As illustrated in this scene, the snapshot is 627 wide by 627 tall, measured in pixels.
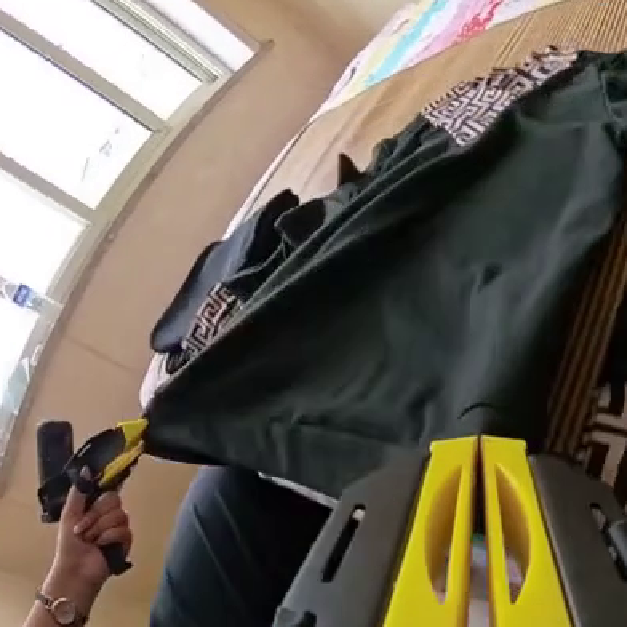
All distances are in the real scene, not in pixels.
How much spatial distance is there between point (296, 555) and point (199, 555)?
0.374 feet

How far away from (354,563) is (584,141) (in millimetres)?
362

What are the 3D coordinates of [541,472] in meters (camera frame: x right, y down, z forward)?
(0.050, 0.034, 0.087)

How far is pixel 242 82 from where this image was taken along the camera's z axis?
1.704 m

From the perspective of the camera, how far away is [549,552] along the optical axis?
0.065 meters

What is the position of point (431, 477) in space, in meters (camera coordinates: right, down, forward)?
(0.026, 0.037, 0.094)

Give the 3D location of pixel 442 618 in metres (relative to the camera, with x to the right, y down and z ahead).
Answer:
(0.019, 0.049, 0.059)

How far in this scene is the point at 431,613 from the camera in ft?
0.197

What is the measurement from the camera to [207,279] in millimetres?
877

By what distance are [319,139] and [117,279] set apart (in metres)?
0.798

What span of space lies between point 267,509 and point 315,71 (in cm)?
178.8

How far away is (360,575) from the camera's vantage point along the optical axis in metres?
0.071

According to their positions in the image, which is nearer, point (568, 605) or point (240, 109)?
point (568, 605)

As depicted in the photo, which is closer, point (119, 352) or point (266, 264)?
point (266, 264)

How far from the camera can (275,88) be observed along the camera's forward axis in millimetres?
1747

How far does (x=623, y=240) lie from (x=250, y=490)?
1.499 ft

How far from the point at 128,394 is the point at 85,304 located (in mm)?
315

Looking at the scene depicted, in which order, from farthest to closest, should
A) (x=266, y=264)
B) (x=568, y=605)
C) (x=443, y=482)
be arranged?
(x=266, y=264) > (x=443, y=482) > (x=568, y=605)

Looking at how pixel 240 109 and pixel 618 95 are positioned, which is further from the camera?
pixel 240 109

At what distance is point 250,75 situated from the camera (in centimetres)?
171.5

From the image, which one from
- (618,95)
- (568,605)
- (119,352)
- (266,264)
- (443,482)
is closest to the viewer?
(568,605)

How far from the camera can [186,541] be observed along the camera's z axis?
1.606 ft

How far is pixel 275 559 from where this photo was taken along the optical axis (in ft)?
1.490
